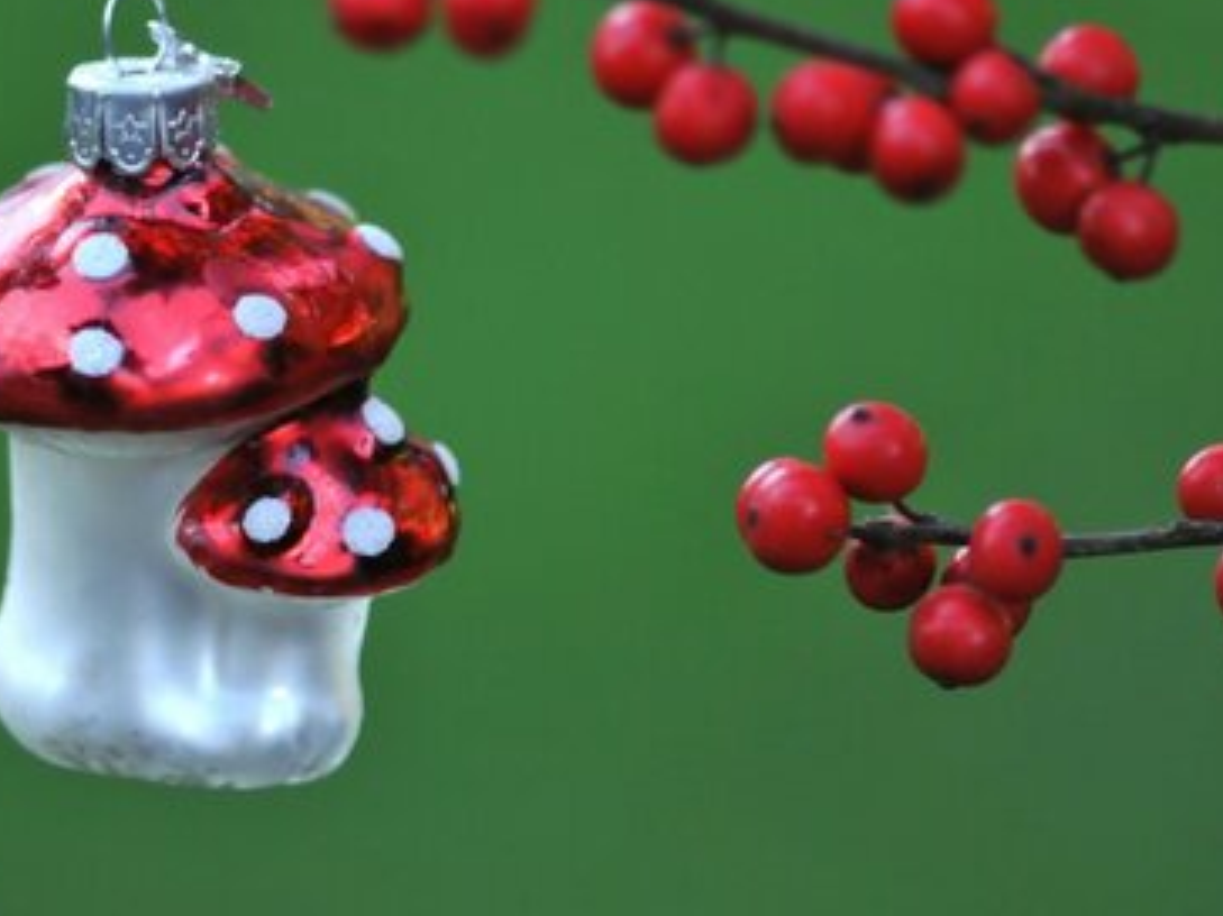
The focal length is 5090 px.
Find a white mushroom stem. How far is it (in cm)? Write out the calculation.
Position in the image: (156, 628)
Endpoints: (11, 479), (318, 776)
Apparent size = sqrt((318 - 11)**2 + (776 - 479)**2) = 427 px
True size ~ 4.4 cm
Distance = focal length * true size / apparent size = 5090 * 4.4 / 427 = 52.4 cm
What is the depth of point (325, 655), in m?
0.54
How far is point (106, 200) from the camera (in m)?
0.52
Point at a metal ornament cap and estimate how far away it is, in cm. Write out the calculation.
Position in the image: (149, 106)
Endpoints: (69, 133), (244, 79)
Apparent size = sqrt((244 - 69)**2 + (133 - 79)**2) = 183 px
True size ~ 1.9 cm
Distance = focal length * true size / apparent size = 5090 * 1.9 / 183 = 52.8 cm
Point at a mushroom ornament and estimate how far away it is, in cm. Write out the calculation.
Position in the image: (176, 439)
Endpoints: (109, 62), (244, 782)
Apparent size = sqrt((244 - 109)**2 + (782 - 62)**2) = 733 px
True size ~ 7.5 cm
Distance = focal length * true size / apparent size = 5090 * 7.5 / 733 = 52.1 cm
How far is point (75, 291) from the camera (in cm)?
50.6
